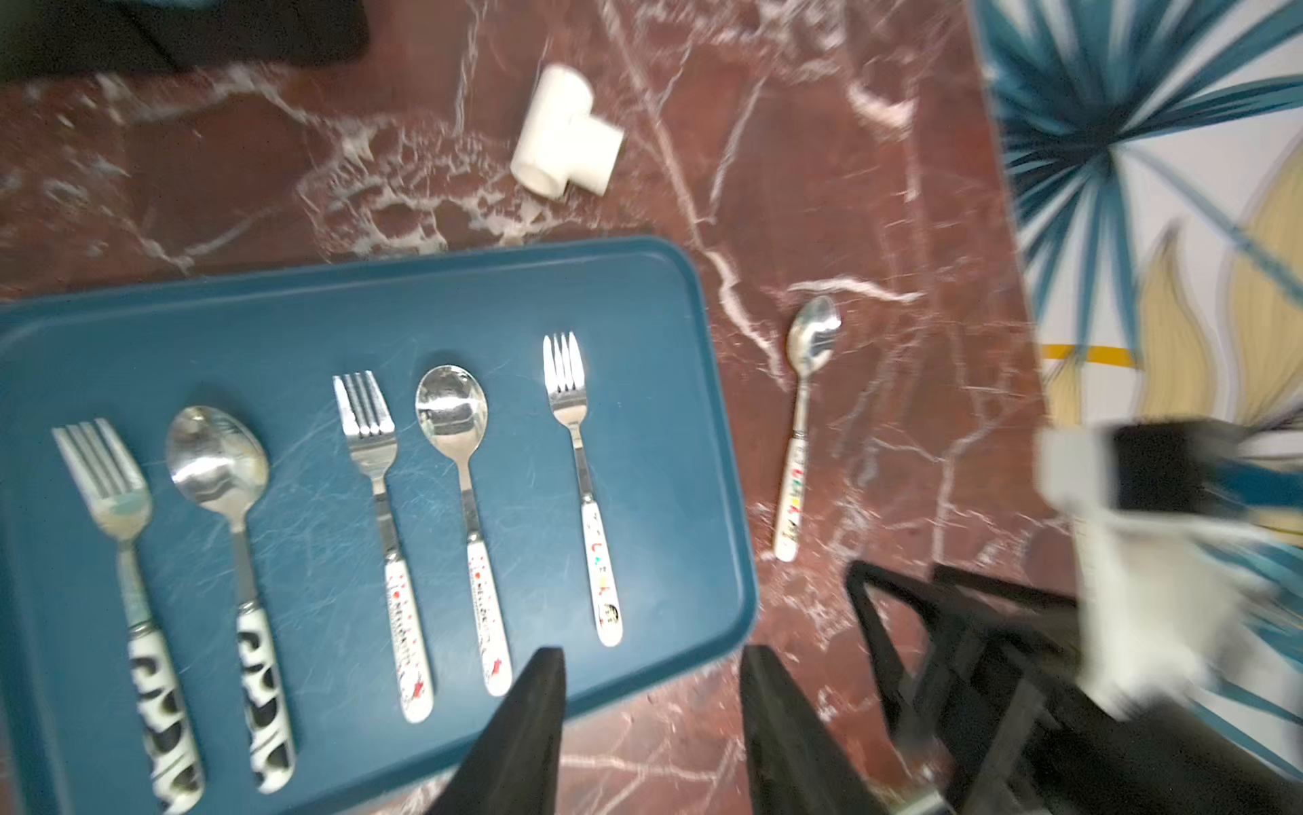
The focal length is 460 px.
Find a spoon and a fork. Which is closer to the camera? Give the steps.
Spoon: at (219, 465), depth ≈ 22.4 cm
Fork: at (364, 411), depth ≈ 25.7 cm
Compare the depths: 22.4 < 25.7
Closer: spoon
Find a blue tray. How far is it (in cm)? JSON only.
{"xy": [237, 343], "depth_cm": 24.6}
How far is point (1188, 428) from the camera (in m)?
0.15
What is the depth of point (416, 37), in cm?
28.7
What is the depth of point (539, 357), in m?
0.29
